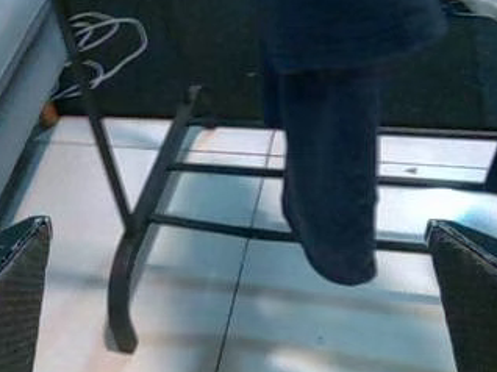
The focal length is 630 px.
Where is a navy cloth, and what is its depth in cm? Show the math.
Pixel: (364, 19)
Edge pixels: (262, 39), (443, 29)
Span in the image = √((443 − 262)² + (39 − 29)²) = 181 px
Real span ≈ 11.6 cm
Distance from the camera = focal length × real span / span in the image = 630 × 11.6 / 181 = 40.4 cm
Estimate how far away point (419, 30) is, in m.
0.368
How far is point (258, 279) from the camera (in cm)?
96.6
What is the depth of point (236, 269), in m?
0.987
